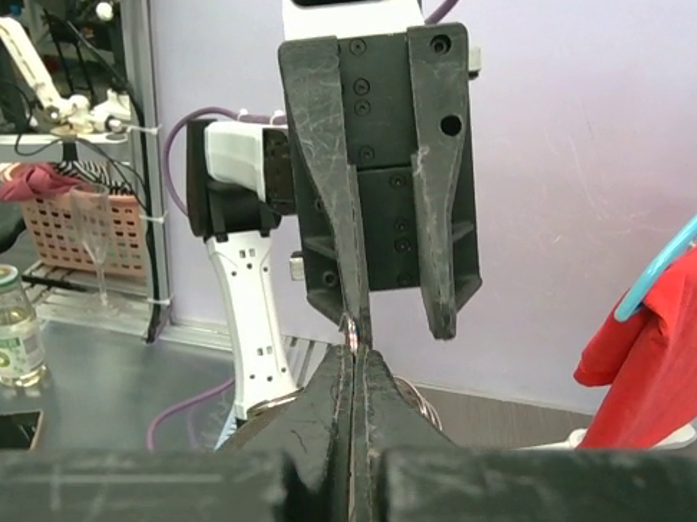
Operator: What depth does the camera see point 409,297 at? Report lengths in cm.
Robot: 86.3 cm
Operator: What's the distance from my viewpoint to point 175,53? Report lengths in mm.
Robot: 727 mm
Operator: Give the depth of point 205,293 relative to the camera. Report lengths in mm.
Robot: 900 mm
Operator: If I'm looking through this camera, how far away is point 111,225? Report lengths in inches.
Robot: 36.9 in
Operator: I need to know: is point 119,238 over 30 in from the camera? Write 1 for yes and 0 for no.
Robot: 1
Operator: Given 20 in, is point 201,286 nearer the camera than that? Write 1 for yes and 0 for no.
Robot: 0
